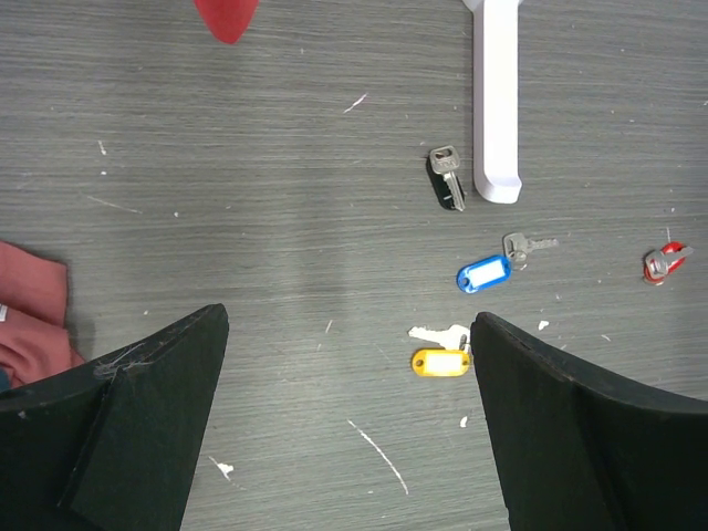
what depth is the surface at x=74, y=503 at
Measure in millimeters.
72 mm.
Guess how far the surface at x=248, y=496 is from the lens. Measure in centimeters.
32 cm.
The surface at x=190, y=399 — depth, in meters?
0.12 m.
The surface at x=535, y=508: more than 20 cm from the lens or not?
No.
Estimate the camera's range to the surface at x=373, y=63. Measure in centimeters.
34 cm.
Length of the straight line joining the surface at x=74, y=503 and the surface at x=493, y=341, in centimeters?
10 cm.
